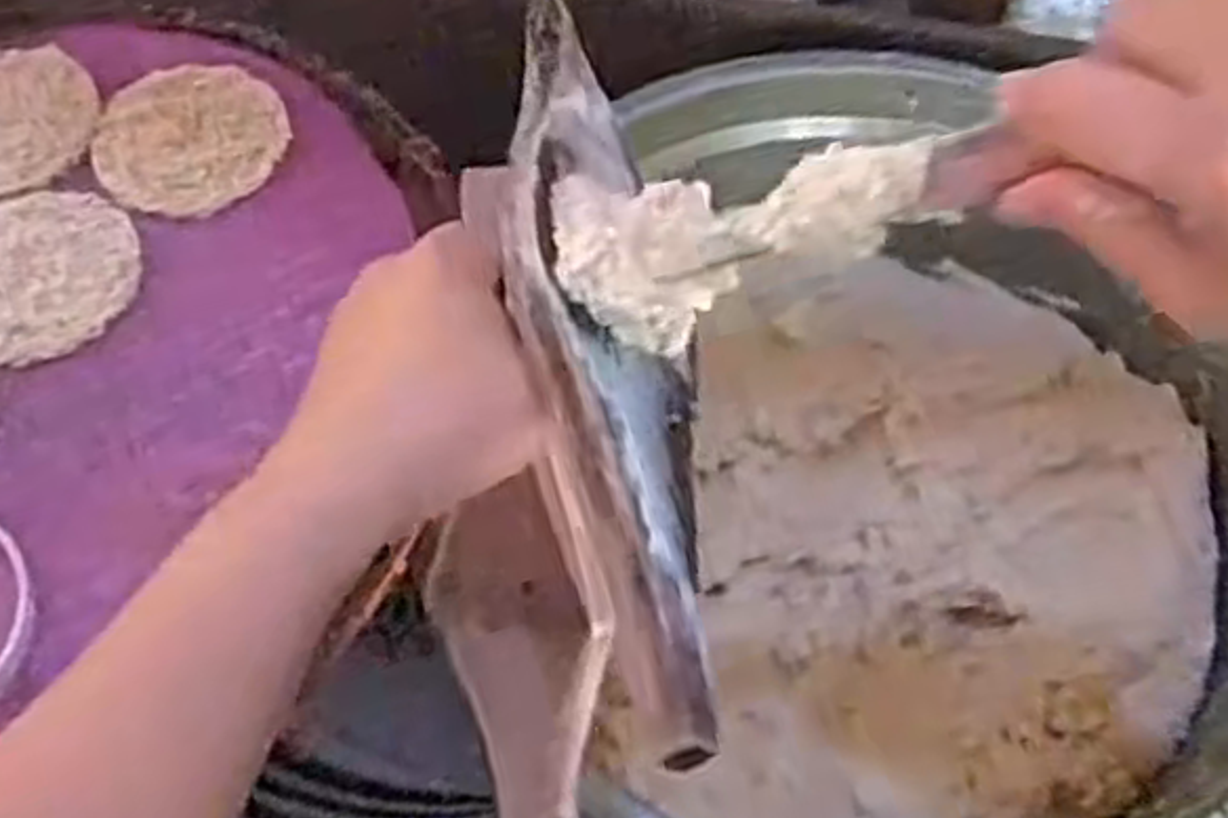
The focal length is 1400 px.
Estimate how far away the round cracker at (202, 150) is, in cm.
61.2
